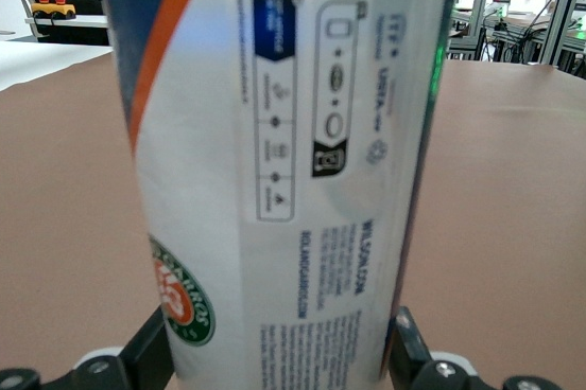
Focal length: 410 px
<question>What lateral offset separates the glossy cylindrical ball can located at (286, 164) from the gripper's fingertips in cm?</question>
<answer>right 0.6 centimetres</answer>
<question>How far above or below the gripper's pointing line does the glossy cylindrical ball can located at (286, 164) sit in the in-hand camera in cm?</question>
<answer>up 7.3 centimetres</answer>
